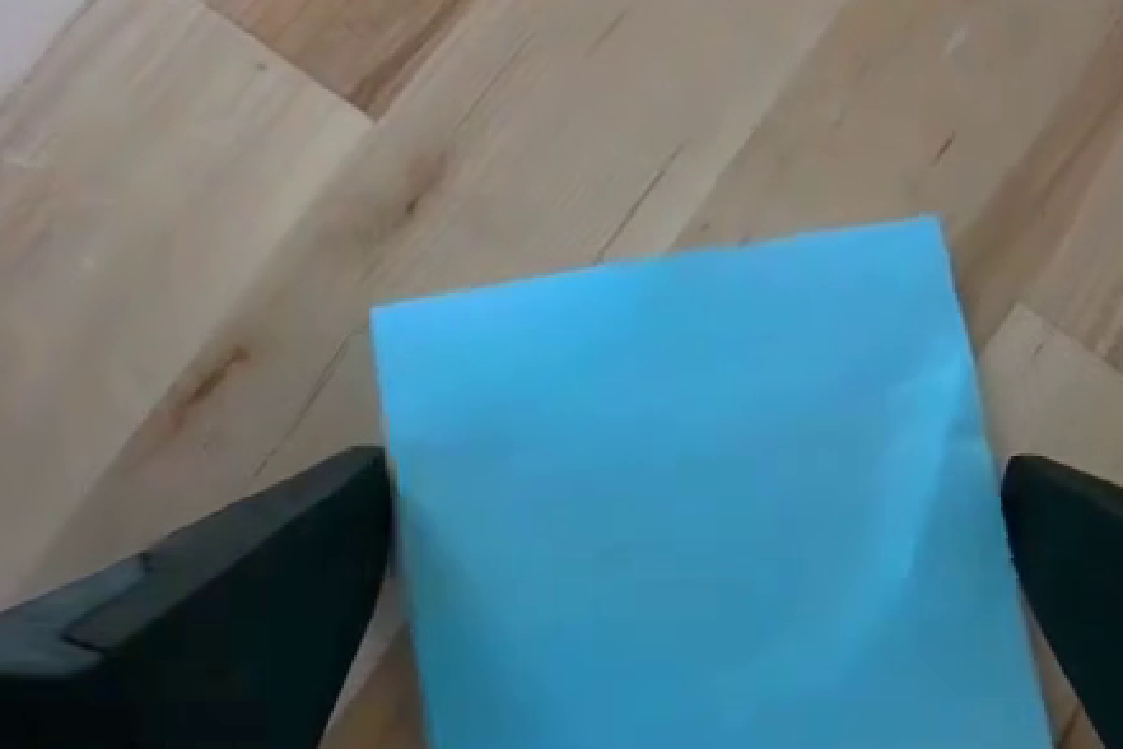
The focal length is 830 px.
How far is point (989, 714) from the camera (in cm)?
9.1
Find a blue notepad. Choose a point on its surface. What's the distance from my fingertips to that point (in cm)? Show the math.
Where the fingertips would meet: at (716, 497), depth ≈ 11.0 cm
Blue notepad: at (716, 620), depth ≈ 9.3 cm
Ahead = object depth − fingertip depth = 9.3 − 11.0 = -1.7 cm
Right of the fingertips ≈ -0.2 cm
Down from the fingertips ≈ 1.1 cm
Total distance = √(ahead² + right² + down²) = √((-1.7)² + (-0.2)² + 1.1²) = 2.0 cm
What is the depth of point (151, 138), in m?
0.094
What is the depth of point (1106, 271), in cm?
9.6
